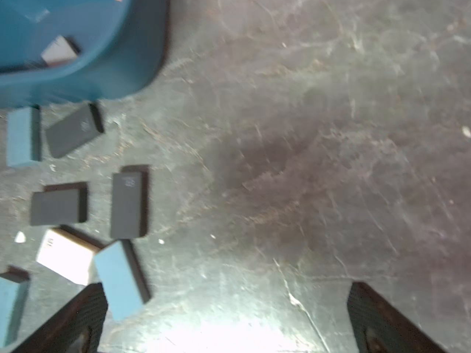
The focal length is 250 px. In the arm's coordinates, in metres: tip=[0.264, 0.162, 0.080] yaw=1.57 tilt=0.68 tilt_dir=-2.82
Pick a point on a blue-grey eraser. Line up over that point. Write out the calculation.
Blue-grey eraser: pixel (9, 289)
Going straight down, the gripper lands at: (253, 261)
Offset right in the picture ≈ -0.185 m
Offset up in the picture ≈ -0.027 m
Picture right, in the arm's axes = (cos(yaw), sin(yaw)) = (cos(1.57), sin(1.57)) = (0.001, 1.000)
Picture up, in the arm's axes = (-sin(yaw), cos(yaw)) = (-1.000, 0.001)
Move = offset right * picture right + offset up * picture up = -0.185 * (0.001, 1.000) + (-0.027) * (-1.000, 0.001) = (0.027, -0.185) m
New position = tip + move = (0.264, 0.162) + (0.027, -0.185) = (0.291, -0.023) m
Distance to move = sqrt(0.027^2 + (-0.185)^2) = 0.187 m
Already lined up (within 0.02 m)? 0.187 >= 0.02, so no
